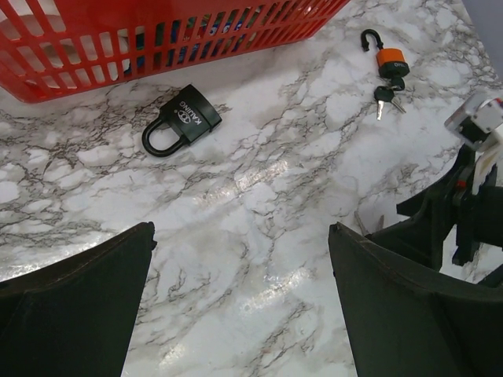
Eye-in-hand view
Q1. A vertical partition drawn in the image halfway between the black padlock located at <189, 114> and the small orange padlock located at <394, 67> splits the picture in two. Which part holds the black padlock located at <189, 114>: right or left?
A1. Left

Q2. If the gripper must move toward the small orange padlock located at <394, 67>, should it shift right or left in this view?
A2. Right

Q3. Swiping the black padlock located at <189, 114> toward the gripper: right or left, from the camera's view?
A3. Right

